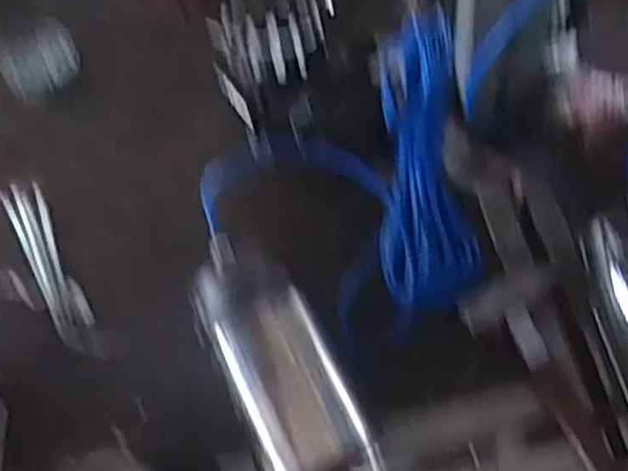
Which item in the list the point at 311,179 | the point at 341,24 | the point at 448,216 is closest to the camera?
the point at 448,216

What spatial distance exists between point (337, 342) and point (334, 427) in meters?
0.14

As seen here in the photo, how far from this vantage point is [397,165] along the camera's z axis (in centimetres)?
76.7

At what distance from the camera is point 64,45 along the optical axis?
3.356 ft

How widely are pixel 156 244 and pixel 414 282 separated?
0.34m

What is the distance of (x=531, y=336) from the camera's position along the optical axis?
698 mm

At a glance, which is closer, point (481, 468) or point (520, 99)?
point (520, 99)

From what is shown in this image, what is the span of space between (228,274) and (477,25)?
36.2 centimetres

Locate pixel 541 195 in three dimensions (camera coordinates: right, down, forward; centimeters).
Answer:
(28.0, -4.9, 79.8)

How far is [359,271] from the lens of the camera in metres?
0.77

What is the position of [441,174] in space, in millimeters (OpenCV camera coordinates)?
(152, -72, 779)

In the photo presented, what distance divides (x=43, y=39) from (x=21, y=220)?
0.30 meters

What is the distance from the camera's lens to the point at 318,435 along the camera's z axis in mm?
619

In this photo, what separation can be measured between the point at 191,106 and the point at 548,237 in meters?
0.48

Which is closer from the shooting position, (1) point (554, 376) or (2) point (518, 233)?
(1) point (554, 376)

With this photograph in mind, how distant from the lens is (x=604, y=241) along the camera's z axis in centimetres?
65.9

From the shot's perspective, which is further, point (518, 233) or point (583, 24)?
point (583, 24)

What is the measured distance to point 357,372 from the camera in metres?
0.75

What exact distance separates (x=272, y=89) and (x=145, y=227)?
24.2 cm

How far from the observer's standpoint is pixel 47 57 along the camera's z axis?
101.5cm

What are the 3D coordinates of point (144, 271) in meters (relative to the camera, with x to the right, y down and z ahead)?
(-0.211, 0.045, 0.867)

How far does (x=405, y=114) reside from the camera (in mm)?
793

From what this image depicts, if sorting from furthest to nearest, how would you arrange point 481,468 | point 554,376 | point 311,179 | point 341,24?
point 481,468
point 341,24
point 311,179
point 554,376
